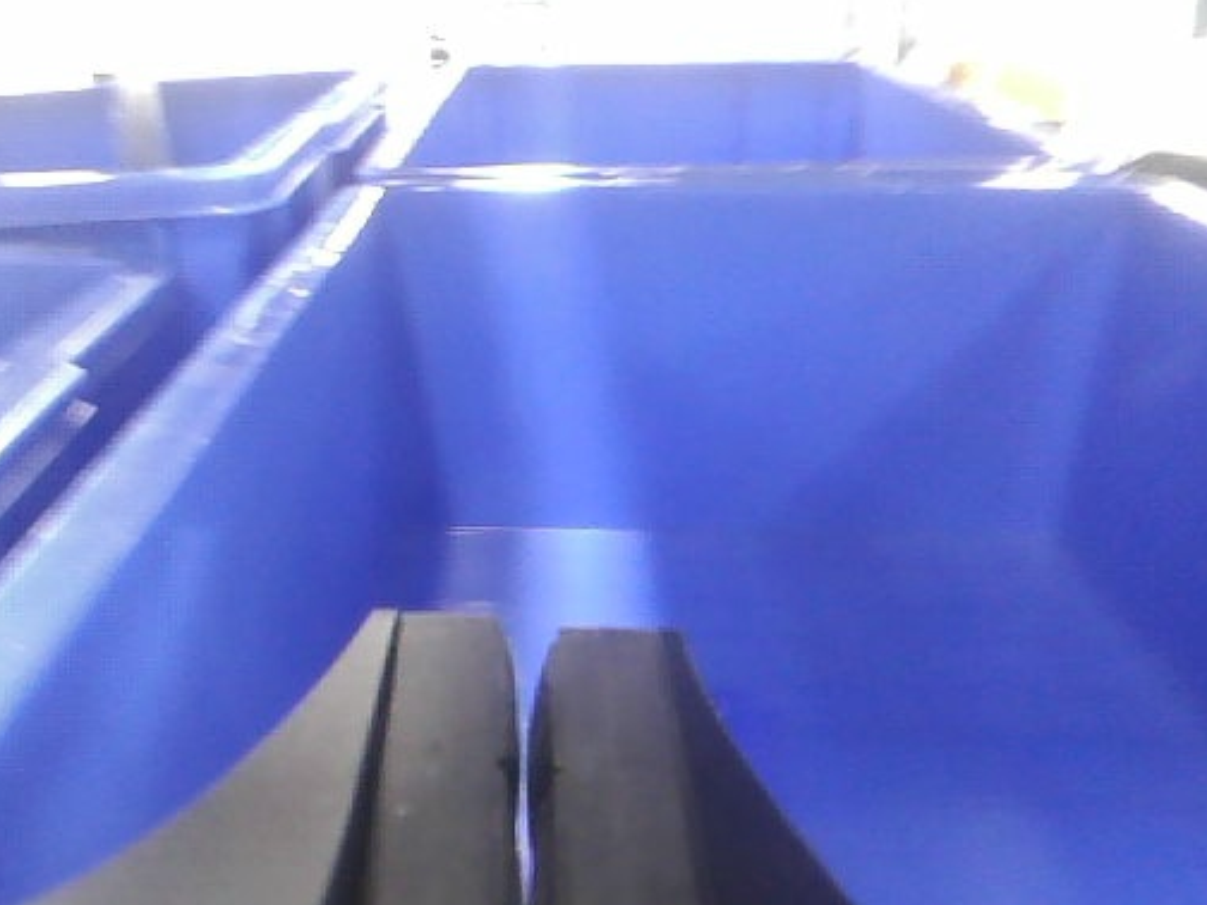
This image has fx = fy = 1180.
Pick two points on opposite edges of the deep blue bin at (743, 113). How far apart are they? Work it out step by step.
True size ≈ 32.6 cm
Endpoints: (404, 121), (974, 108)
Size in the image = √((974 − 404)² + (121 − 108)²) = 570 px
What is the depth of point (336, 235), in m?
0.448
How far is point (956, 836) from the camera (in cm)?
37.5
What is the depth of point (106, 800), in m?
0.211
